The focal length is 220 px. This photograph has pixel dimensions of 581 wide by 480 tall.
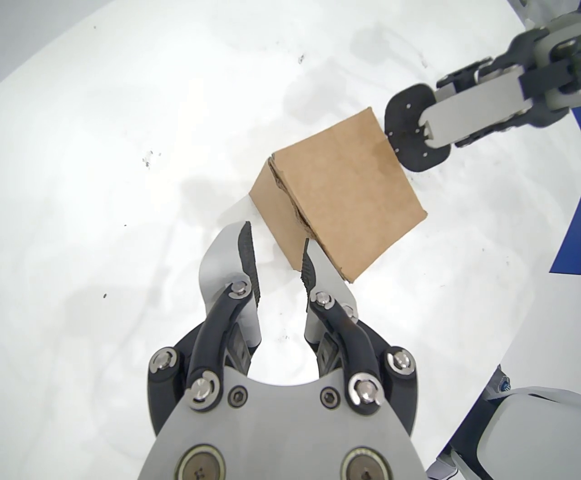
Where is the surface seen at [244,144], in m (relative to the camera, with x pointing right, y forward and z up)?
(-0.034, 0.193, 0.091)

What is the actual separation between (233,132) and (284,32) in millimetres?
120

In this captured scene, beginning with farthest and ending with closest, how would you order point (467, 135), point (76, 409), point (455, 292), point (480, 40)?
point (480, 40)
point (455, 292)
point (76, 409)
point (467, 135)

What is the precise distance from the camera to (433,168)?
0.805 feet

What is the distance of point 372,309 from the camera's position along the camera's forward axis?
0.729 feet

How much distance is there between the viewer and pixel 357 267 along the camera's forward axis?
139mm

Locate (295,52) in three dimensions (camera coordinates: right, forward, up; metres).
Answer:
(0.013, 0.206, 0.192)

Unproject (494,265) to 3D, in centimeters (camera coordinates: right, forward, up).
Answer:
(27.8, 26.9, -2.5)

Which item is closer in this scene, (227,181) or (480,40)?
(227,181)

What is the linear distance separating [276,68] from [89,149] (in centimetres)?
17.8

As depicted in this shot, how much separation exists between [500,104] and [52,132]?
0.29 meters

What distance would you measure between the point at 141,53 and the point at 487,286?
450 millimetres

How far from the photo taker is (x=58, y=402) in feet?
0.49

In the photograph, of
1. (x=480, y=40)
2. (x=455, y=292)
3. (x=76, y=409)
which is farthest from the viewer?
(x=480, y=40)

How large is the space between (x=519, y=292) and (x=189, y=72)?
0.48 meters

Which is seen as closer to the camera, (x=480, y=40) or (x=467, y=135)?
(x=467, y=135)

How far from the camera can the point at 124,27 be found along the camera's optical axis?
0.17 metres

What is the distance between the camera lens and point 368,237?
143 millimetres

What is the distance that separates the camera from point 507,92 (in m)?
0.09

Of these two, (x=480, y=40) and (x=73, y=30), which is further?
(x=480, y=40)

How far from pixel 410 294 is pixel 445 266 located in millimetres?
60

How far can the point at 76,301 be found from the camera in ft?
0.52

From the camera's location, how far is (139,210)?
171 mm
